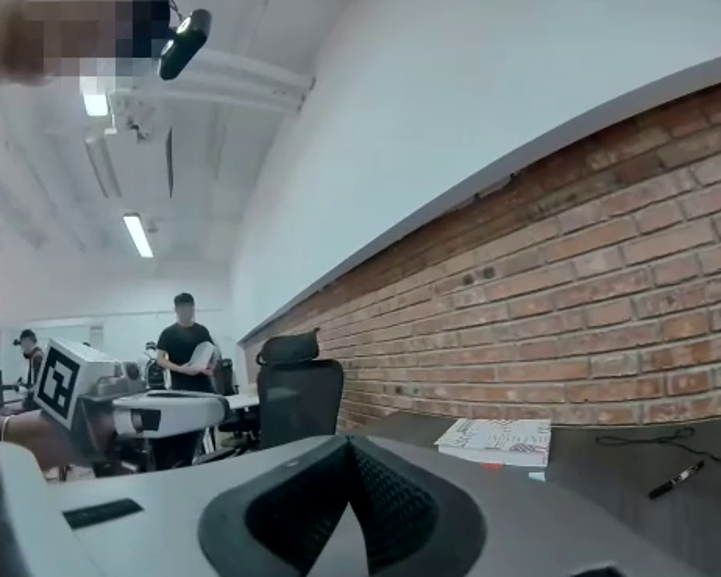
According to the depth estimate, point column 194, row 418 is 16.0cm from the camera.
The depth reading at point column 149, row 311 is 328.8cm.
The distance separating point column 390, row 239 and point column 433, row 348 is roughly 43.5cm.
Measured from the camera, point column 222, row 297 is 411.0cm away.
